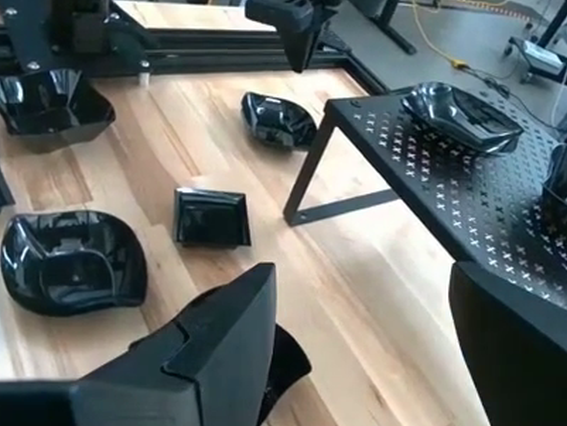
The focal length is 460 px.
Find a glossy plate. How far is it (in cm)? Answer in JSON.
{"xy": [209, 210], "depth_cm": 39.9}
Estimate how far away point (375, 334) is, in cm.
37.6
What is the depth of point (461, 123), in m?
0.35
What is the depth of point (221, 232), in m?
0.39
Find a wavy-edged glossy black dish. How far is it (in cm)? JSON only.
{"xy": [74, 272], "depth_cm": 32.3}
